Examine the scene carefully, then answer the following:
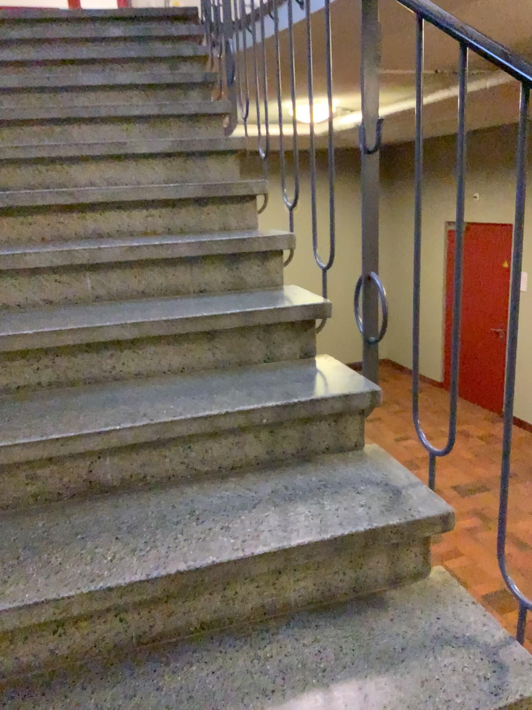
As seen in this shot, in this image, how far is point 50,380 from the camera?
60.6 inches

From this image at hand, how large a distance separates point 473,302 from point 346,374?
0.48 m

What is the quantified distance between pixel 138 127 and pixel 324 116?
1.15 meters

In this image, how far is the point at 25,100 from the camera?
2633 millimetres

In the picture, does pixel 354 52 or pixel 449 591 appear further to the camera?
pixel 354 52

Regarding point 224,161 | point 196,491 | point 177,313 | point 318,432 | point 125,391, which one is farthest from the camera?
point 224,161

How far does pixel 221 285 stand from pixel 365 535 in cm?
98

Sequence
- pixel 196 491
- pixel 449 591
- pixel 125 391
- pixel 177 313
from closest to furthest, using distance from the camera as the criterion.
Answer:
1. pixel 449 591
2. pixel 196 491
3. pixel 125 391
4. pixel 177 313

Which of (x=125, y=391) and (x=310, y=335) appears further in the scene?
(x=310, y=335)

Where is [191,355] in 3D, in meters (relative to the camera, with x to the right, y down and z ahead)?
(-0.20, 0.02, 1.61)

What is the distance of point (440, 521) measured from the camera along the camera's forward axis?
3.88 feet

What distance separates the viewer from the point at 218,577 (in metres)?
1.09

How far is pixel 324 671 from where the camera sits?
3.31 feet

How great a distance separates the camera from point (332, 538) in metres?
1.12

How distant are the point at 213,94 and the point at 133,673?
2517mm

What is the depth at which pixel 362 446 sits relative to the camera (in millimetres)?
1484

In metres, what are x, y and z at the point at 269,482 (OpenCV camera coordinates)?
(0.01, 0.31, 1.35)

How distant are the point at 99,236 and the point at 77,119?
0.81 m

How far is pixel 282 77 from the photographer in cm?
192

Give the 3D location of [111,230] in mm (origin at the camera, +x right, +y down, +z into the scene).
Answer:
(-528, -401, 2027)

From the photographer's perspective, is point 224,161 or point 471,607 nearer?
point 471,607

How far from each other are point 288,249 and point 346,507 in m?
0.97

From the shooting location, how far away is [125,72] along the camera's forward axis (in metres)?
2.88
